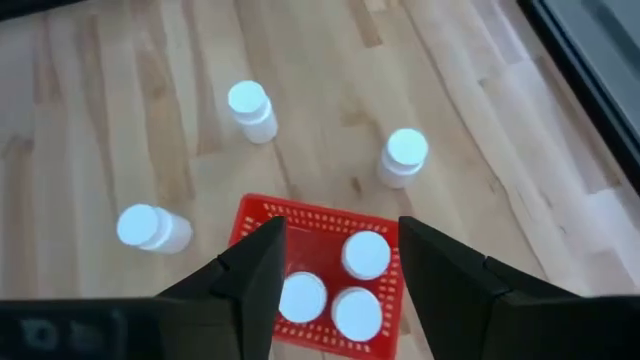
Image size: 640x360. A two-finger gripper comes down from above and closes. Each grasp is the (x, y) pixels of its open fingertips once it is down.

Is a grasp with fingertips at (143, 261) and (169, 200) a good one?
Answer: Yes

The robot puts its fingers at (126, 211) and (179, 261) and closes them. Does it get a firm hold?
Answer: Yes

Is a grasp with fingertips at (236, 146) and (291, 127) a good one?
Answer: No

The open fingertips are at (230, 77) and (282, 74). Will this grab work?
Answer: No

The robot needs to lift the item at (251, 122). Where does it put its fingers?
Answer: [[227, 125], [279, 103]]

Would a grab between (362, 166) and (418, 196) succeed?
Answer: No

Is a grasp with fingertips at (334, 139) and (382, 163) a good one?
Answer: No

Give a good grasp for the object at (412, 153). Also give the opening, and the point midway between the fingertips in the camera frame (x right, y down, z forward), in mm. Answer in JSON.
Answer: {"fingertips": [[373, 146], [429, 174]], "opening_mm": 60, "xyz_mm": [80, -17, 317]}

